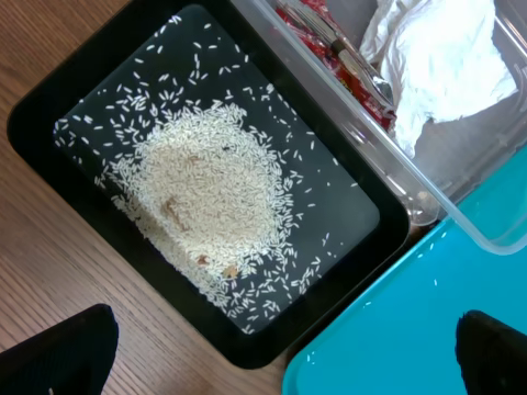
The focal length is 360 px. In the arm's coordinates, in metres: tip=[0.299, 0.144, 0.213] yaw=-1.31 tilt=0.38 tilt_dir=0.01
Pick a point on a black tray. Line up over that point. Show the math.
Black tray: pixel (83, 71)
Where the gripper would land: (262, 215)
Gap right in the picture: about -0.137 m
Gap up in the picture: about 0.113 m
Picture right, in the arm's axes = (cos(yaw), sin(yaw)) = (cos(-1.31), sin(-1.31)) = (0.258, -0.966)
Picture up, in the arm's axes = (-sin(yaw), cos(yaw)) = (0.966, 0.258)
Move = gap right * picture right + gap up * picture up = -0.137 * (0.258, -0.966) + 0.113 * (0.966, 0.258) = (0.074, 0.161) m
Goal = tip + move = (0.299, 0.144) + (0.074, 0.161) = (0.373, 0.305) m
Length of the move = sqrt(0.074^2 + 0.161^2) = 0.177 m
Lined up to begin with (within 0.02 m)? 0.177 >= 0.02, so no
